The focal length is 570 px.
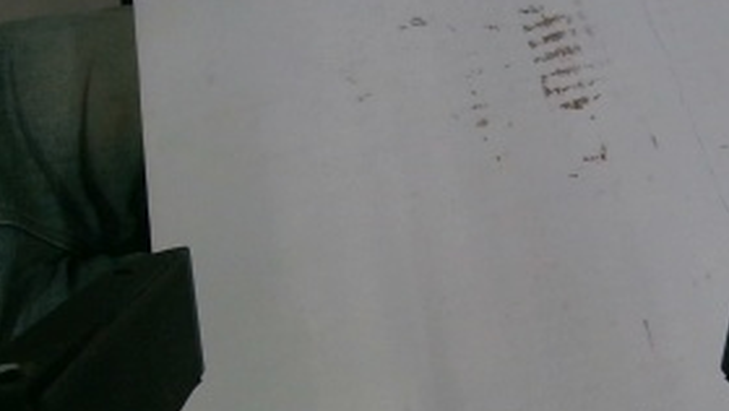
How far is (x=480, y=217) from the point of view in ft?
0.959

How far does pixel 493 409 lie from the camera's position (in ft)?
0.852

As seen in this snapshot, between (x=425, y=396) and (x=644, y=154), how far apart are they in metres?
0.175

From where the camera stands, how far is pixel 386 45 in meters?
0.331

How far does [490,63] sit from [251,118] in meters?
0.138

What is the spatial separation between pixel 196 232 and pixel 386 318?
10.7 cm

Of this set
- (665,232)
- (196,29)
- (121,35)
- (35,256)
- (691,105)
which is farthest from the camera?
(121,35)

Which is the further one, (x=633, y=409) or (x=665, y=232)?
(x=665, y=232)

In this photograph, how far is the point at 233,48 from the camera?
0.335 meters

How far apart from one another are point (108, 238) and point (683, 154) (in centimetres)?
42.8

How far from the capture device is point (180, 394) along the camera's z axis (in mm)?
87

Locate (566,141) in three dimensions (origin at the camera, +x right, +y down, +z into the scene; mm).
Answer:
(111, -35, 304)

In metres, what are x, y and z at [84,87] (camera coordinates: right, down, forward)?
(-0.218, -0.092, 0.467)

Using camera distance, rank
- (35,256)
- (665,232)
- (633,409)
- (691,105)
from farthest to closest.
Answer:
(35,256) → (691,105) → (665,232) → (633,409)

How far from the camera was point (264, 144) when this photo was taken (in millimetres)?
313

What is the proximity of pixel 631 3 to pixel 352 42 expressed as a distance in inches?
6.62

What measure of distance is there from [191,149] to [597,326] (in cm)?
23.1

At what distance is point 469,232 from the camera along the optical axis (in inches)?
11.41

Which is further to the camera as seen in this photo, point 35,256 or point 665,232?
point 35,256

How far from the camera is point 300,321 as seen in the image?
0.916 ft

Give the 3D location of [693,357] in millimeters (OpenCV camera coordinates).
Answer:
(162, 75, 262)

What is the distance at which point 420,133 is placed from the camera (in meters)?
0.310

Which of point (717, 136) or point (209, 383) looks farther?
point (717, 136)
